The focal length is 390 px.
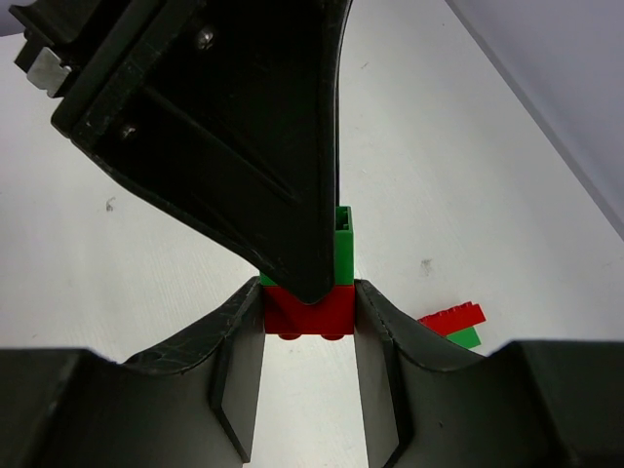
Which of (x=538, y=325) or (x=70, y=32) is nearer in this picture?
(x=70, y=32)

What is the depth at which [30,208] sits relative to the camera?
0.404m

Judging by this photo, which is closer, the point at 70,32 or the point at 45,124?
the point at 70,32

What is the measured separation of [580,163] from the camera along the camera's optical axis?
526mm

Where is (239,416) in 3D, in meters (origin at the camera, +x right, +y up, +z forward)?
(-0.017, -0.046, 0.094)

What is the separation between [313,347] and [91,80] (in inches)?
13.43

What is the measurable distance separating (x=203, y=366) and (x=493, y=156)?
1.699ft

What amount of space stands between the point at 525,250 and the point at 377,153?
8.25 inches

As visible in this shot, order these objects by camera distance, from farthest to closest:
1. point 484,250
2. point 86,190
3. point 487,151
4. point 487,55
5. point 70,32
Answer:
point 487,55 > point 487,151 > point 484,250 > point 86,190 > point 70,32

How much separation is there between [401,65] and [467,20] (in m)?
0.173

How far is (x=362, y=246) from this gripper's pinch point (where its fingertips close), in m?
0.287

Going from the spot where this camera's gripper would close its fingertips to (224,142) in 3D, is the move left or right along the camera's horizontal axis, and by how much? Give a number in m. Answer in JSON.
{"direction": "left", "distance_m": 0.021}

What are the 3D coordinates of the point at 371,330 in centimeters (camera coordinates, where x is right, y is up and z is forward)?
(1.6, -2.5, 9.9)

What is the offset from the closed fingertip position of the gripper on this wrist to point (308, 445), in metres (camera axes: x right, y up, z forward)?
(0.000, -0.174, 0.201)

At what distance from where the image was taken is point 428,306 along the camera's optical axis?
412 millimetres

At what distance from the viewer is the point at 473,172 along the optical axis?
48.5 centimetres

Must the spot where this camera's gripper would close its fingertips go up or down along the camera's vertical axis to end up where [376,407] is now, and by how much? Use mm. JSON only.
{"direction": "down", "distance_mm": 22}

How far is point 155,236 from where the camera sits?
40.7cm

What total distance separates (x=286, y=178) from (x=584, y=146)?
57.5 centimetres

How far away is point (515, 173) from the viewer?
49.2 cm

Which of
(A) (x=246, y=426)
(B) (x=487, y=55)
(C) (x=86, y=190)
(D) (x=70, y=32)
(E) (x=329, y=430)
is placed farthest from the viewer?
(B) (x=487, y=55)

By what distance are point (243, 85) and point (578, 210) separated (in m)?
0.530

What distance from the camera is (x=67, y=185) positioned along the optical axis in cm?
41.8

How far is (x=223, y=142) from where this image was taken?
0.096 m

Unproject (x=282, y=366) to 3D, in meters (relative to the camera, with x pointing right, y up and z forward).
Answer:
(-0.026, -0.130, 0.373)

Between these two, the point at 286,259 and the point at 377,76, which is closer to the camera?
the point at 286,259

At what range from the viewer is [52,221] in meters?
0.401
